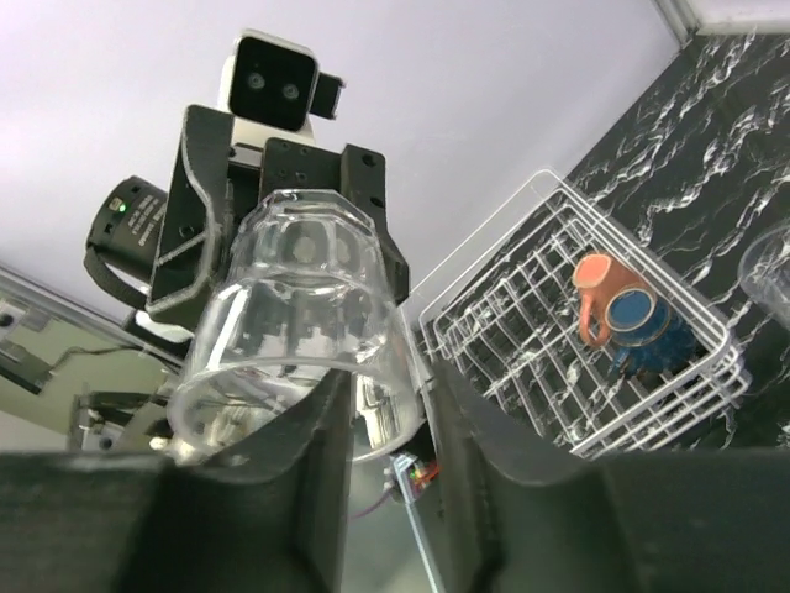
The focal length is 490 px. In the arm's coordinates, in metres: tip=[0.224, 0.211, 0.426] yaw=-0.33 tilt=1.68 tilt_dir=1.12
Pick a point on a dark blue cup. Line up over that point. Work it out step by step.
Dark blue cup: at (657, 342)
Where the gripper would land: below the image
Error right in the image ~ 0.019 m
Error up in the image ~ 0.224 m
Image right, in the arm's axes = (cos(yaw), sin(yaw)) = (cos(-0.33), sin(-0.33)) = (0.946, -0.324)
Image up, in the arm's axes = (-sin(yaw), cos(yaw)) = (0.324, 0.946)
Move = error right * image right + error up * image up = 0.019 * (0.946, -0.324) + 0.224 * (0.324, 0.946) = (0.091, 0.206) m
New position = tip + move = (0.224, 0.211) + (0.091, 0.206) = (0.315, 0.417) m
Length of the move = sqrt(0.091**2 + 0.206**2) = 0.225 m
Lined up before the move (within 0.02 m)? 0.225 >= 0.02, so no
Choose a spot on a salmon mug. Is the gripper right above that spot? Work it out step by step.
Salmon mug: at (601, 274)
Where the gripper would land: below the image
Error right in the image ~ 0.010 m
Error up in the image ~ 0.306 m
Image right, in the arm's axes = (cos(yaw), sin(yaw)) = (cos(-0.33), sin(-0.33)) = (0.946, -0.324)
Image up, in the arm's axes = (-sin(yaw), cos(yaw)) = (0.324, 0.946)
Move = error right * image right + error up * image up = 0.010 * (0.946, -0.324) + 0.306 * (0.324, 0.946) = (0.109, 0.286) m
New position = tip + move = (0.224, 0.211) + (0.109, 0.286) = (0.333, 0.497) m
Length of the move = sqrt(0.109**2 + 0.286**2) = 0.306 m
Lined up (within 0.02 m)? 0.306 >= 0.02, so no
